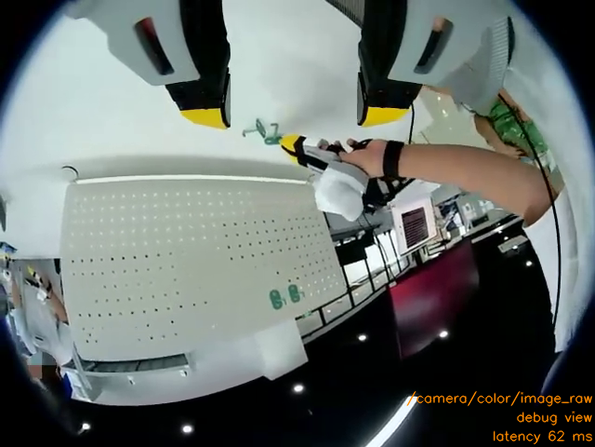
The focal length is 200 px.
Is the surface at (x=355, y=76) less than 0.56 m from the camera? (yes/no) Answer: yes
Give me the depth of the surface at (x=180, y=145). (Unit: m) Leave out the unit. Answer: 0.307
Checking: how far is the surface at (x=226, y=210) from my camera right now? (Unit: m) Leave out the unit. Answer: 0.432
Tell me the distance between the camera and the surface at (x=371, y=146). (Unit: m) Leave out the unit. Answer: 0.275
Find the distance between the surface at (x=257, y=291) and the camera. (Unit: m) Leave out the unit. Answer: 0.400
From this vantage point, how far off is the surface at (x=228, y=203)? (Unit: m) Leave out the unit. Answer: 0.441
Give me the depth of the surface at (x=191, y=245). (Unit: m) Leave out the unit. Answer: 0.354
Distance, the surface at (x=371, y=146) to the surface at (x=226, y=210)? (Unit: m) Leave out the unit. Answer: 0.330
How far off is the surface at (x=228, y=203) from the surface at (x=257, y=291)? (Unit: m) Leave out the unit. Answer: 0.210
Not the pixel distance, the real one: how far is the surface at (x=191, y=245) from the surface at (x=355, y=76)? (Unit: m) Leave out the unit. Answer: 0.440
